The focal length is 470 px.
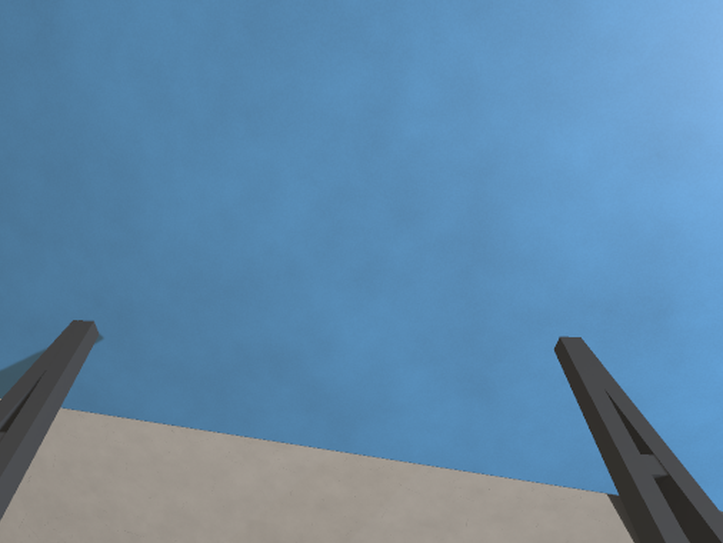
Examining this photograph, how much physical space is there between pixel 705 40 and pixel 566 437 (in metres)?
0.164

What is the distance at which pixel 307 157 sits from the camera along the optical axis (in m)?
0.185

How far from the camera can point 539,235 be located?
191mm

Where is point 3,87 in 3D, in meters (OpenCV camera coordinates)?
(-0.147, -0.075, 0.181)

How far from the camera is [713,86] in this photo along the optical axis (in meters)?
0.170

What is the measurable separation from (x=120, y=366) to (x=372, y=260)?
13.3 centimetres

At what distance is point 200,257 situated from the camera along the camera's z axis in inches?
7.94

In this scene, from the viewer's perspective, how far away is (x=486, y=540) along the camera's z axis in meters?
1.041

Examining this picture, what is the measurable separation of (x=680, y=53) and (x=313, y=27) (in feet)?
0.418

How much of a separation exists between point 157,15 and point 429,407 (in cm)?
19.8

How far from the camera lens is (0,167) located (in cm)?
19.3

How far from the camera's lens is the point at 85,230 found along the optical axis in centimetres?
20.0

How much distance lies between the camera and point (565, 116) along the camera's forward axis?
176 mm

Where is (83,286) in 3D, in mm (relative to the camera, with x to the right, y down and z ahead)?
(-128, 7, 209)

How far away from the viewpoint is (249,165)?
18.7cm

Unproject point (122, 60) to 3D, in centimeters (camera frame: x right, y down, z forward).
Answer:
(-9.4, -8.3, 17.6)
